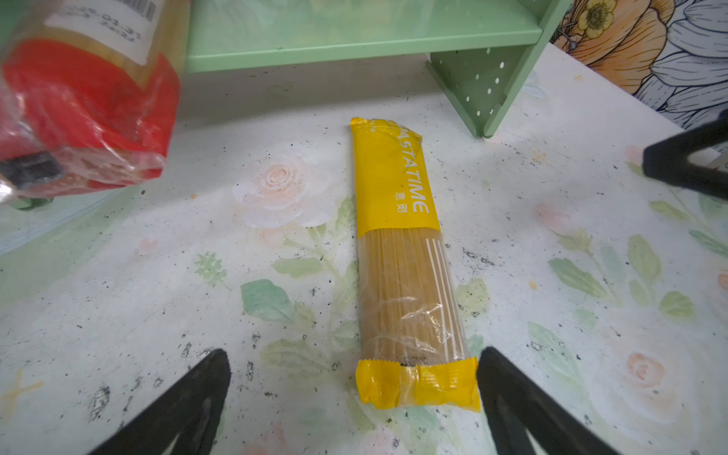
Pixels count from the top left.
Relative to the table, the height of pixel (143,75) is 14.8 cm.
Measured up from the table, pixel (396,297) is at 3.5 cm.
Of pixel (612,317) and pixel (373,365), pixel (612,317) is lower.
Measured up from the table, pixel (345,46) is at 12.5 cm.
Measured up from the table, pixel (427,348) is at 3.6 cm.
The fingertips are 11.8 cm off the table.
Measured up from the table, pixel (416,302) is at 3.7 cm.
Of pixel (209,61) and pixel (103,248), pixel (103,248) is lower.
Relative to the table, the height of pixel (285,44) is 12.7 cm.
